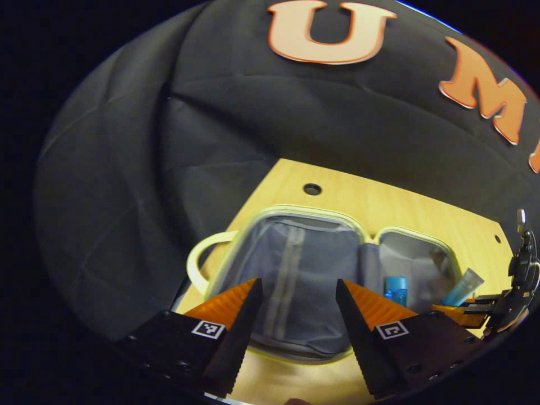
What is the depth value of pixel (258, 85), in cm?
approx. 41.1 cm
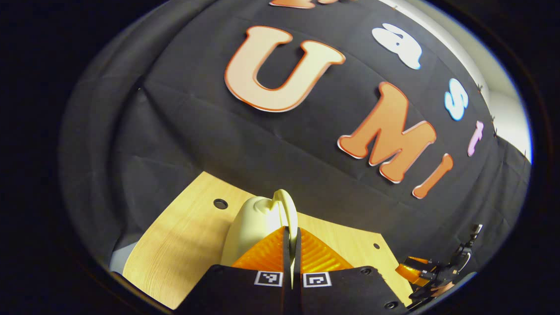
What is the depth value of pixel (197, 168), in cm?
approx. 64.1 cm
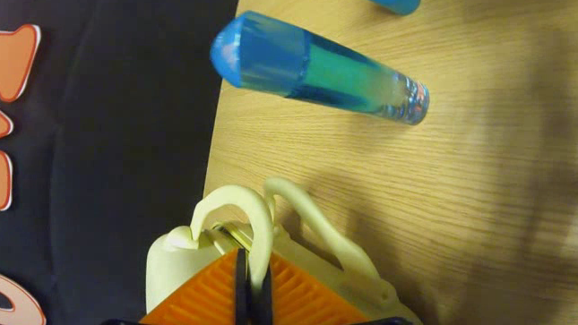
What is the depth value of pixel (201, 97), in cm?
approx. 60.9 cm
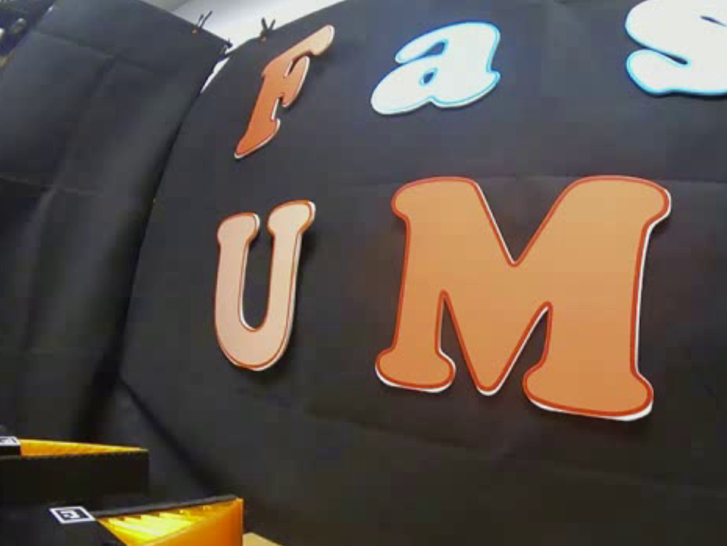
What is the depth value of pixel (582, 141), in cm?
approx. 55.9 cm
